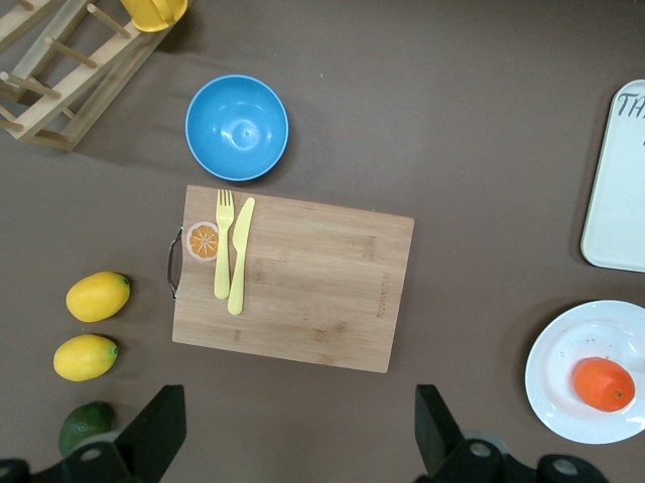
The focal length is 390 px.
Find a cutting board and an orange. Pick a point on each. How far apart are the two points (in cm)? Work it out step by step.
Cutting board: at (326, 271), depth ≈ 57.3 cm
Orange: at (603, 384), depth ≈ 55.0 cm
Gap in the image plane ≈ 42.6 cm
Depth gap = 57.3 − 55.0 = 2.3 cm
Total distance = √(gap in the image plane² + depth gap²) = √(42.6² + 2.3²) = 42.7 cm
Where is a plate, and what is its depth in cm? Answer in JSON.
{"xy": [603, 327], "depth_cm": 59.2}
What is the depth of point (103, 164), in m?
0.566
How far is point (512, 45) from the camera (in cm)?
54.4
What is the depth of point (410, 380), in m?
0.606
